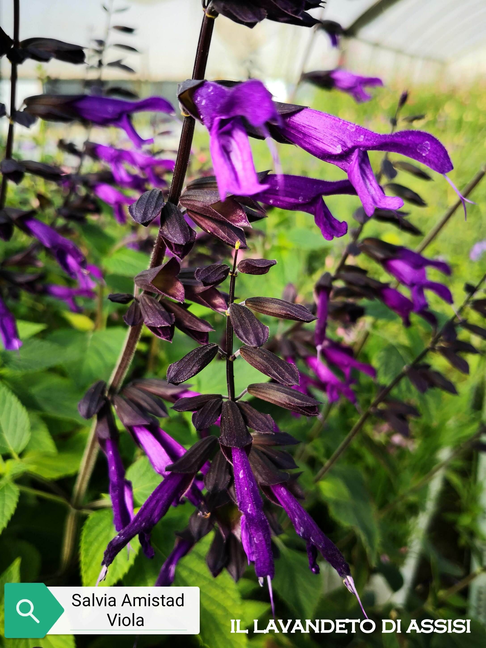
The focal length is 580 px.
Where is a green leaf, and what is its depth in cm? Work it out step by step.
Location: (351, 505)
Endpoints: (333, 470), (376, 557)
Span in the image = sqrt((376 - 333)^2 + (557 - 470)^2) = 97 px
True span: about 4.3 cm
Distance from the camera = focal length * true span / span in the image = 580 * 4.3 / 97 = 25.7 cm
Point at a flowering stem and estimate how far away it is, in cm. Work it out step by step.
Location: (137, 330)
Endpoints: (63, 567), (215, 15)
Span in the image = sqrt((215 - 63)^2 + (567 - 15)^2) = 573 px
True span: about 17.6 cm
Distance from the camera = focal length * true span / span in the image = 580 * 17.6 / 573 = 17.8 cm
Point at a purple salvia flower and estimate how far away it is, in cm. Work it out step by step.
Location: (356, 148)
Endpoints: (273, 126), (450, 170)
Span in the image = sqrt((450 - 273)^2 + (170 - 126)^2) = 182 px
True span: about 4.3 cm
Distance from the camera = focal length * true span / span in the image = 580 * 4.3 / 182 = 13.7 cm
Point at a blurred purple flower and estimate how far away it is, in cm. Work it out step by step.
Location: (96, 110)
Endpoints: (26, 105), (171, 113)
Span in the image = sqrt((171 - 26)^2 + (113 - 105)^2) = 145 px
True span: about 5.1 cm
Distance from the camera = focal length * true span / span in the image = 580 * 5.1 / 145 = 20.4 cm
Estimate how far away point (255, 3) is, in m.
0.130
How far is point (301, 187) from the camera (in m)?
0.146
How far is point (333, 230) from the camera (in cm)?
14.6
